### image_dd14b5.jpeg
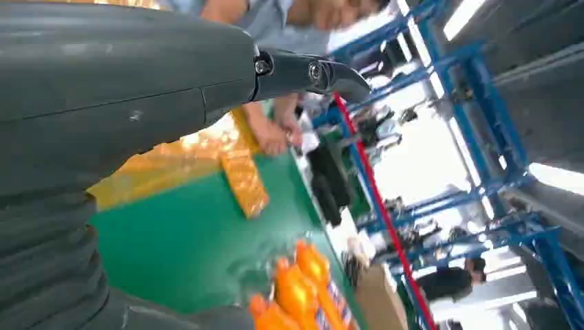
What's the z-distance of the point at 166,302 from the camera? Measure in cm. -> 32.1
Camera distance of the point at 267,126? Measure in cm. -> 76.1
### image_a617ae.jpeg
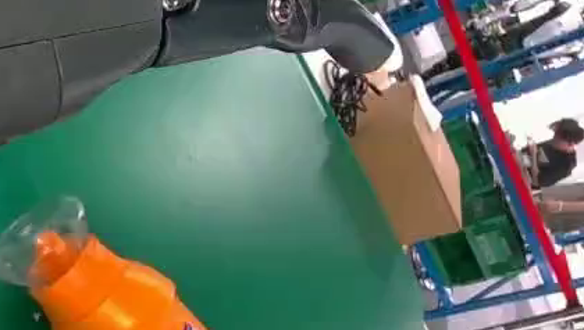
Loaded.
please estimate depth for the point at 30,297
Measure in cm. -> 34.6
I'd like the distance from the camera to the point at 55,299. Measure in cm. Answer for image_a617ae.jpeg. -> 32.8
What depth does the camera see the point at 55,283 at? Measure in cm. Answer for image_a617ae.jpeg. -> 32.8
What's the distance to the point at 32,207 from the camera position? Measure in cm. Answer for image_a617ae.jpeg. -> 36.3
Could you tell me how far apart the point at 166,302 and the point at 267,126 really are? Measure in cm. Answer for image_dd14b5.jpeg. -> 51.1
